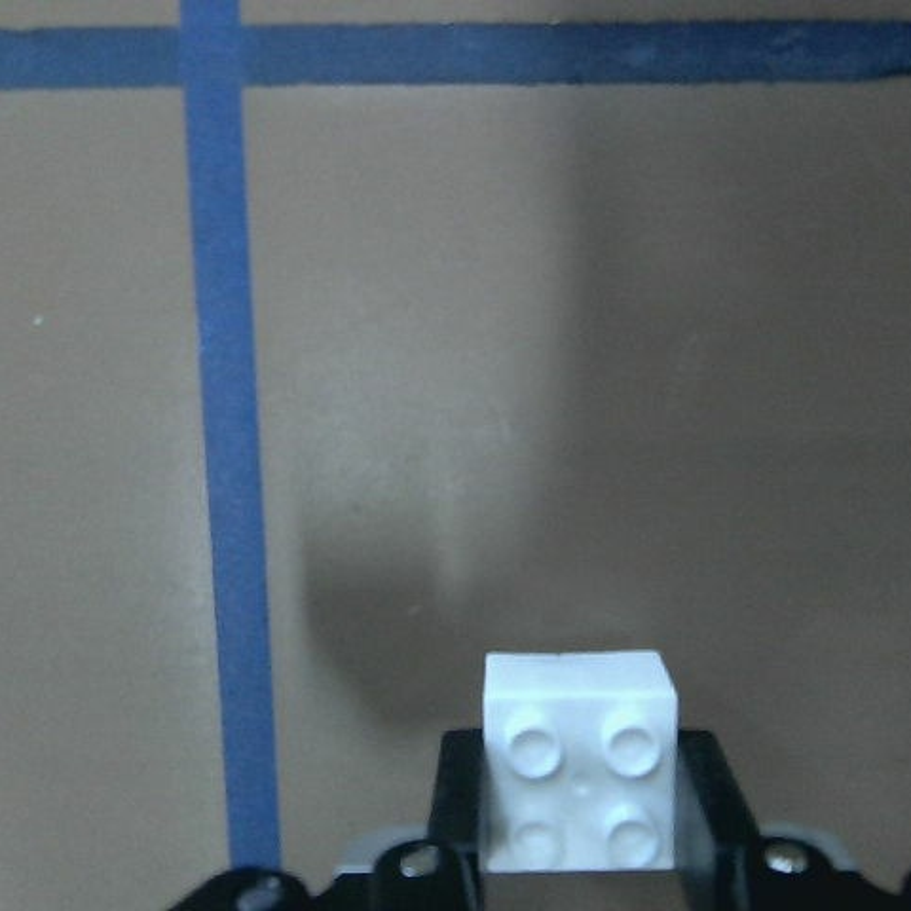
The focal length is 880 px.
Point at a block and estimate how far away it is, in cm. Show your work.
Position in the image: (579, 725)
Opposite edges: (579, 653), (579, 870)
Size in the image = 870 - 653 = 217 px
Actual size ≈ 3.7 cm
Distance from the camera = focal length × actual size / size in the image = 880 × 3.7 / 217 = 15.0 cm
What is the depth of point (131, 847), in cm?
17.8
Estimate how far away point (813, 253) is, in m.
0.16
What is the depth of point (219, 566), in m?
0.17
